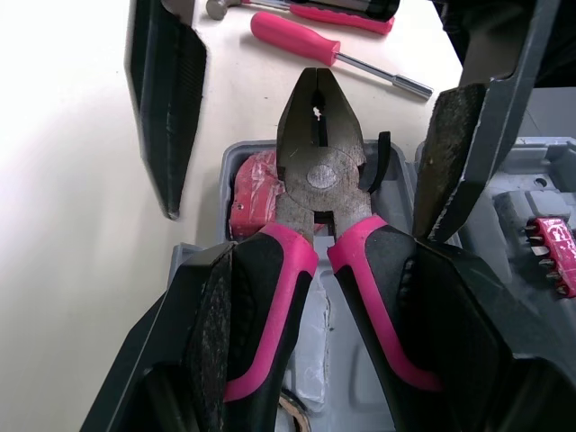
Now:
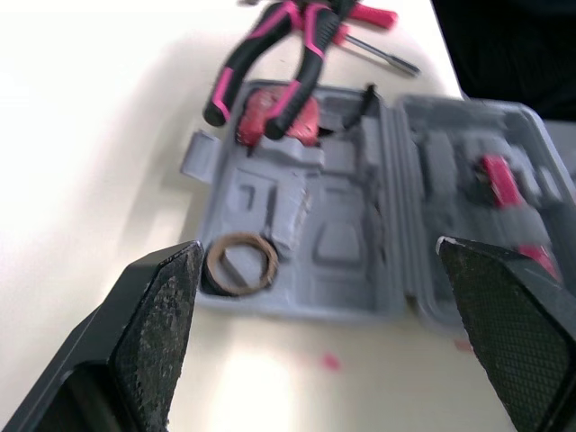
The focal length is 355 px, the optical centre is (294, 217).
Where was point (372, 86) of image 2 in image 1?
[386, 135]
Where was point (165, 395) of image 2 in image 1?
on the gripper
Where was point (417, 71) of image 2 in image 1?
[428, 93]
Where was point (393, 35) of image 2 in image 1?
[392, 43]
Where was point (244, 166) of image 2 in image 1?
hidden
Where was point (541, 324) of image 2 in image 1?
on the gripper
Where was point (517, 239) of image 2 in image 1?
out of view
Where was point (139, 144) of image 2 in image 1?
[107, 250]
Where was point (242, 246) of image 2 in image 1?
hidden
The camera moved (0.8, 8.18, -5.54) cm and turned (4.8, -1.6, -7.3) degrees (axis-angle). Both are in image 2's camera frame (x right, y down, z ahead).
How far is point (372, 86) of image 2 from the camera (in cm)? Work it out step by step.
In image 1: (386, 135)
Lens distortion: small
With the camera's turn undone = (386, 135) rotated by (-4.8, 1.6, 7.3) degrees = (403, 178)
Parallax in y = 178 - 86 = 92 px
Pixels from centre = 178 - 217 = -39 px
Depth = (focal length * move down - pixels from centre * move ahead) / parallax = (355 * 8.18 - (-39) * (-5.54)) / 92 = (2903.9 - 216.06) / 92 = 2687.84 / 92 = 29.2 cm
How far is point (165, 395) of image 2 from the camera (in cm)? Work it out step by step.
In image 1: it moves with the camera, so can't triangulate
Estimated depth: about 7.2 cm
